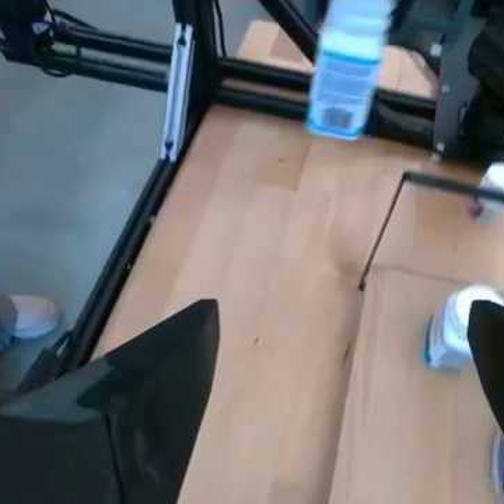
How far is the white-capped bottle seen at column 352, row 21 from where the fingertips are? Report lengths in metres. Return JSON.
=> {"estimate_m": 0.205}
